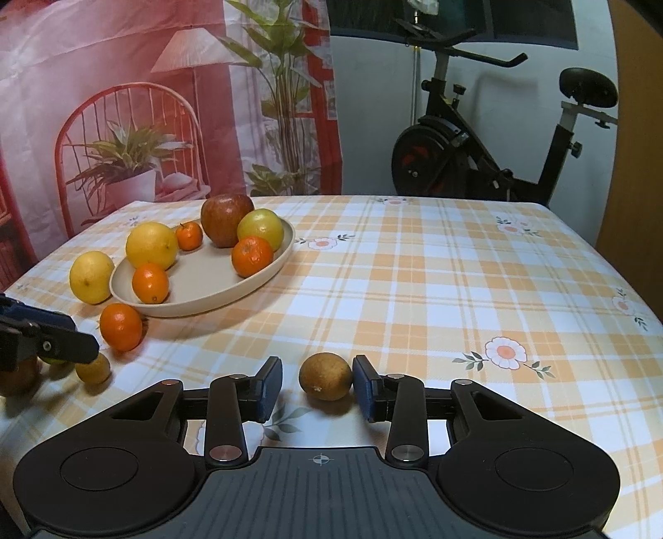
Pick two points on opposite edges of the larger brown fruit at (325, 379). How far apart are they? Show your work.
Real size ~ 2.6 cm
Opposite edges: (325, 352), (325, 401)
Apparent size = 401 - 352 = 49 px
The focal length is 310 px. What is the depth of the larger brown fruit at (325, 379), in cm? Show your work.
Distance = focal length * real size / apparent size = 310 * 2.6 / 49 = 16.4 cm
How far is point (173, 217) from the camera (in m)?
0.486
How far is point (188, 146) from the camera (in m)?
0.719
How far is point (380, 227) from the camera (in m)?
0.355
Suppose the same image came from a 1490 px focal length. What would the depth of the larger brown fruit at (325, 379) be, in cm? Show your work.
Distance = focal length * real size / apparent size = 1490 * 2.6 / 49 = 79.1 cm
